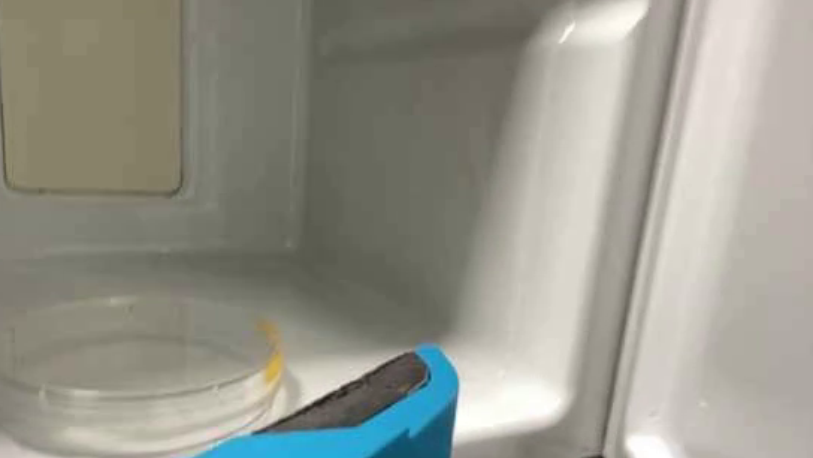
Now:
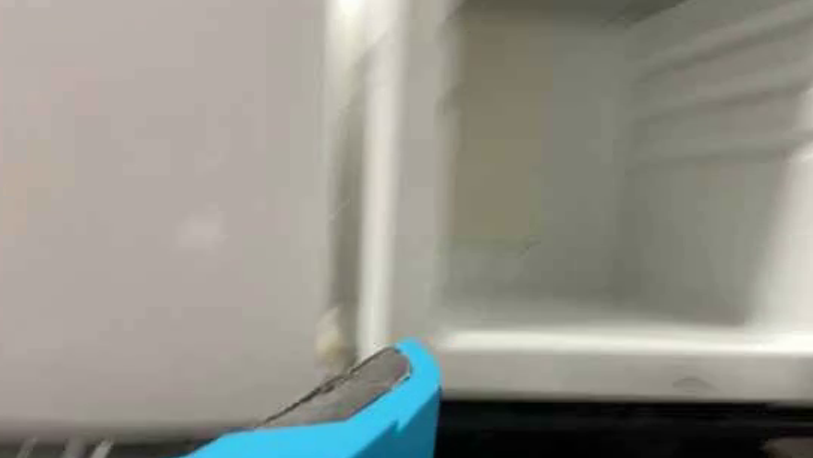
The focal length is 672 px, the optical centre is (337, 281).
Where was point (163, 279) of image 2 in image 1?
out of view
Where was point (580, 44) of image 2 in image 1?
out of view
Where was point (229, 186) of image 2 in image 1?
out of view
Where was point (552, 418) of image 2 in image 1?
out of view
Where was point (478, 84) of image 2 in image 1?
out of view
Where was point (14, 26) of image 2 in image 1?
out of view
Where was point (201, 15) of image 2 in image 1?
out of view
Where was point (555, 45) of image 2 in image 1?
out of view
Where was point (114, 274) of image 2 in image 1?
out of view
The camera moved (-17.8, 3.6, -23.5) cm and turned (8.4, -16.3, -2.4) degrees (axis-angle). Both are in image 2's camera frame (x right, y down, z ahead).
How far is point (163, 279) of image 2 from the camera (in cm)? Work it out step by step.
In image 1: out of view, so can't triangulate
Estimated depth ~ 40.6 cm
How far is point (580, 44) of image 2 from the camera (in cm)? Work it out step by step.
In image 1: out of view, so can't triangulate
Estimated depth ~ 65.3 cm
